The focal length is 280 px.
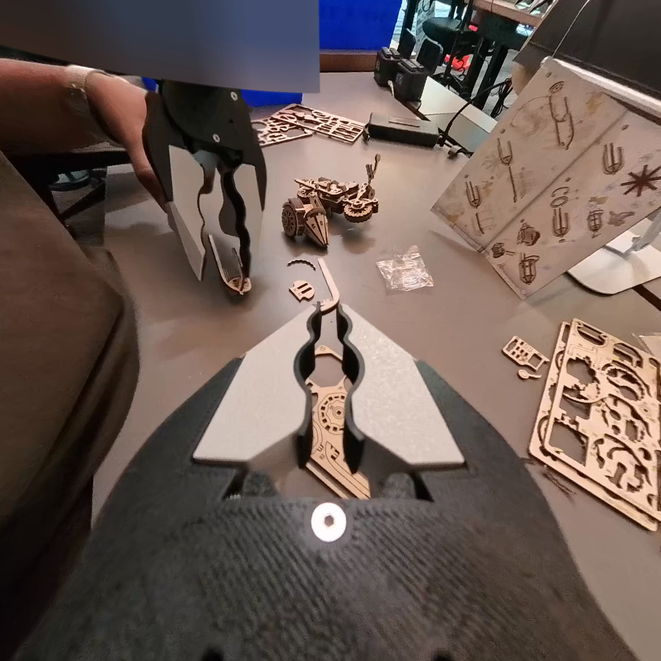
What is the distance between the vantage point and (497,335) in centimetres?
28.7

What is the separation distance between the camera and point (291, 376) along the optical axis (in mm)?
87

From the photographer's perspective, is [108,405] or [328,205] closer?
[108,405]

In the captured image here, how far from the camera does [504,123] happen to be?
29.8 cm

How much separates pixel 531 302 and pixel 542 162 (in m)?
0.148

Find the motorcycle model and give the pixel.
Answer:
(329, 207)

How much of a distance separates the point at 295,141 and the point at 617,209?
17.93 inches

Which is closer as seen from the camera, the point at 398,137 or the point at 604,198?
the point at 604,198

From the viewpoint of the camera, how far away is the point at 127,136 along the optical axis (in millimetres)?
234

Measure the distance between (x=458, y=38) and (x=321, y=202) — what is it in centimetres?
233.0

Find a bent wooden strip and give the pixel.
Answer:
(331,286)

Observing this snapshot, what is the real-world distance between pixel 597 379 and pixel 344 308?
0.285 meters

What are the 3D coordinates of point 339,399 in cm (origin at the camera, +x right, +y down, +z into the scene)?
(0.8, 5.8, 23.3)

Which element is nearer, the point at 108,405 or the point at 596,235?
the point at 108,405

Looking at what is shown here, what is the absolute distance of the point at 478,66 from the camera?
80.05 inches

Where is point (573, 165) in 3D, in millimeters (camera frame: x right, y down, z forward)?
(247, -167, 281)

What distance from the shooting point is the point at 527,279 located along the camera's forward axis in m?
0.314

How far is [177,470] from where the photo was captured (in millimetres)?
62

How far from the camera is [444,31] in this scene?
80.47 inches
